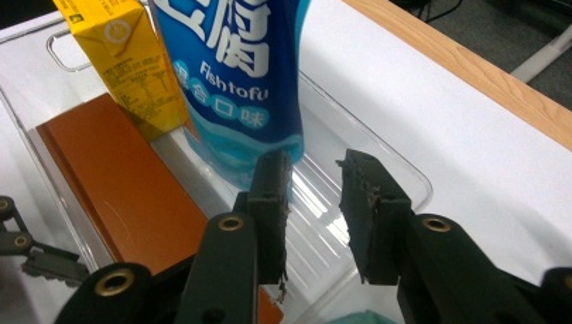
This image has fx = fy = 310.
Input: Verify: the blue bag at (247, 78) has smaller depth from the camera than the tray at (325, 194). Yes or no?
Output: Yes.
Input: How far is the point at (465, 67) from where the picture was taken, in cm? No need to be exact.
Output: 35cm.
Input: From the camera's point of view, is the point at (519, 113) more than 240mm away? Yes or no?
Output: Yes.
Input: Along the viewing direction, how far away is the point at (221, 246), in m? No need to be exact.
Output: 0.06m.
